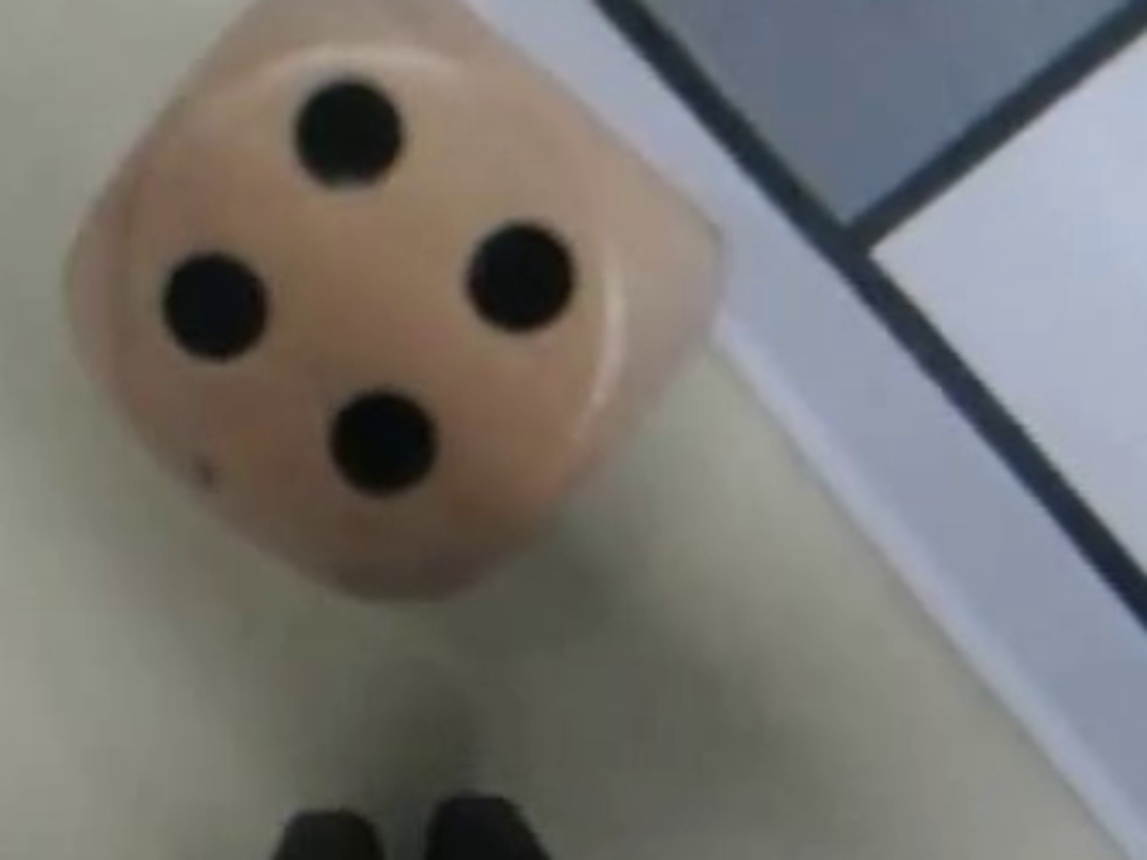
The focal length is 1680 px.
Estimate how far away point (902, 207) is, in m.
0.11
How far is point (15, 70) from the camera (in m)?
0.12
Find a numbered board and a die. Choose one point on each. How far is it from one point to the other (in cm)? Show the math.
Numbered board: pixel (1042, 77), depth ~ 11.0 cm
Die: pixel (381, 289), depth ~ 8.9 cm
Gap across the image ~ 4.6 cm
Depth gap = 11.0 - 8.9 = 2.1 cm
Distance = sqrt(gap across the image**2 + depth gap**2) = sqrt(4.6**2 + 2.1**2) = 5.1 cm
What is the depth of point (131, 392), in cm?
9.3
